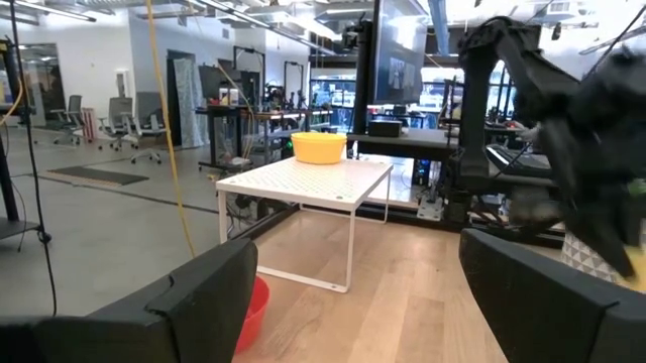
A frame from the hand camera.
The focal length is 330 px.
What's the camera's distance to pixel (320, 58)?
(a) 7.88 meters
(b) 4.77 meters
(b)
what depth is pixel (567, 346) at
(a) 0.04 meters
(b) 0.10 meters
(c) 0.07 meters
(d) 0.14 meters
(c)
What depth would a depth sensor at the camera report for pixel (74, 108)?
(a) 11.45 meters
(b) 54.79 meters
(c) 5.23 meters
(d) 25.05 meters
(c)
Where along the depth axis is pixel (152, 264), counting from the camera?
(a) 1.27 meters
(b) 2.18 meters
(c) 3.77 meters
(b)
